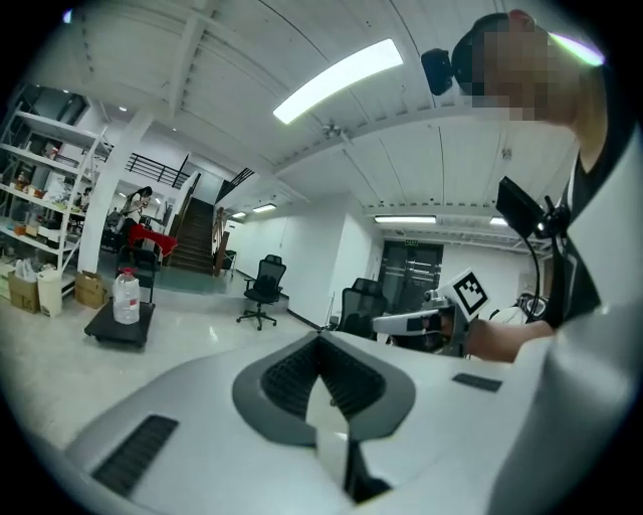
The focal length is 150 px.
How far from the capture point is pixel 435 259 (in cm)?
383.8

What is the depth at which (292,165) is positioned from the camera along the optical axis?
2.219 metres

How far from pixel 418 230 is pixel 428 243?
614mm

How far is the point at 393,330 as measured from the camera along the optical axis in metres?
0.216

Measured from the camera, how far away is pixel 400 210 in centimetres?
295.9

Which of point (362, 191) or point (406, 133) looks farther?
point (362, 191)

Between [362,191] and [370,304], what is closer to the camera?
[370,304]

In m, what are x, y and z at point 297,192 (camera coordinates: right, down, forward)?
(-0.442, -1.414, 3.123)

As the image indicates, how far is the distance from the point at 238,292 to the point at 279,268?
1123 mm

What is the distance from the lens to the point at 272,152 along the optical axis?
2.226 meters

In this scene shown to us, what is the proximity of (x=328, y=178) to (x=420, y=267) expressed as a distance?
3.685 meters

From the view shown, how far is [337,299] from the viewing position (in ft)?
9.876

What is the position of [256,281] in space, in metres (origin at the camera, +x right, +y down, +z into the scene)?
(-1.120, 0.425, 2.634)

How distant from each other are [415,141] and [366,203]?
1938 millimetres

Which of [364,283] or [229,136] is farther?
[229,136]

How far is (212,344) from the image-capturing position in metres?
1.365

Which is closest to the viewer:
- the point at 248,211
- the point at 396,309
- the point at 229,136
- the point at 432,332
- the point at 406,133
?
the point at 432,332

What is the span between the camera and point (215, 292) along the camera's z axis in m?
2.428

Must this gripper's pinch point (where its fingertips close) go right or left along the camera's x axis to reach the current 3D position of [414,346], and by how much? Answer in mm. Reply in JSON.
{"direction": "right", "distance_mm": 155}

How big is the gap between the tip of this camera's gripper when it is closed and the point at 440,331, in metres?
0.212

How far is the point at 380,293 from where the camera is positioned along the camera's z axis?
1589 millimetres

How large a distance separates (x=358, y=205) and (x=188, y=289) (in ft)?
12.230

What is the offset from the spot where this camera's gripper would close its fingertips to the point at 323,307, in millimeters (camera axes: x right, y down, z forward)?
(81, 881, 2670)

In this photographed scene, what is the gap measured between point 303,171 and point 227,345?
9.853 feet

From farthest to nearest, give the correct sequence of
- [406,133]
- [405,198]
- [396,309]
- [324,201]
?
[396,309] → [324,201] → [405,198] → [406,133]

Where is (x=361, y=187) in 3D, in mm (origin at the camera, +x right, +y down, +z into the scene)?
(835, -1369, 2742)

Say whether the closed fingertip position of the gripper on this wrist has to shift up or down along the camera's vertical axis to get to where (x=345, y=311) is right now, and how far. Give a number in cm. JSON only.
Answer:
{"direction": "down", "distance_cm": 53.4}
